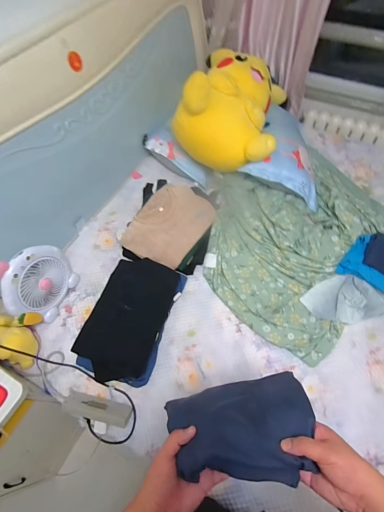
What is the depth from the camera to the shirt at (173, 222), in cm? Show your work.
Opposite edges: (125, 229), (206, 251)
Physical span across the view ~ 35.3 cm
Span in the image = sqrt((206 - 125)**2 + (251 - 229)**2) = 84 px
Focal length ~ 280 px
Depth = focal length * physical span / span in the image = 280 * 35.3 / 84 = 117.7 cm
